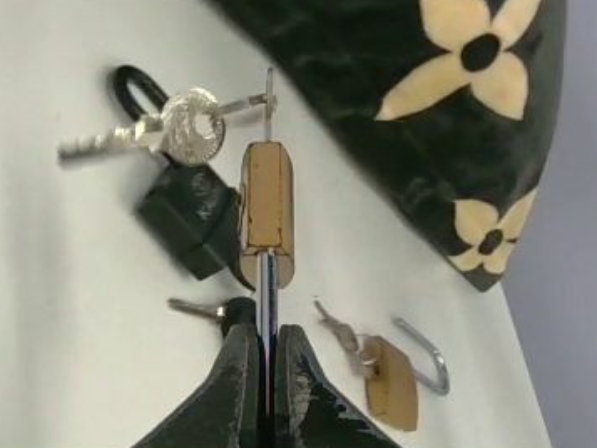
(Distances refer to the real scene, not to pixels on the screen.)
Determine the distance from the spot at 208,84 to the spot at 226,433. Tell me briefly. -> Around 34.9 cm, point to point.
Find the real distance, not the image one, between the spot at 300,308 and the spot at 512,397. Tell me briefly. -> Looks like 37.5 cm.
How far off is the spot at 233,238 from whoever took this picture? Tell me briefly. -> Around 32.4 cm.
Would the spot at 474,214 be more than 30 cm from the camera in this shot? Answer yes or no. -> yes
Check if the spot at 218,238 is closer to camera than the spot at 226,433. Answer yes or no. -> no
nearer the camera? the spot at 300,308 or the spot at 512,397
Answer in a sentence. -> That would be the spot at 300,308.
Give the depth of the spot at 208,84 relative to the camera. Tell me briefly. -> Looks like 41.1 cm.
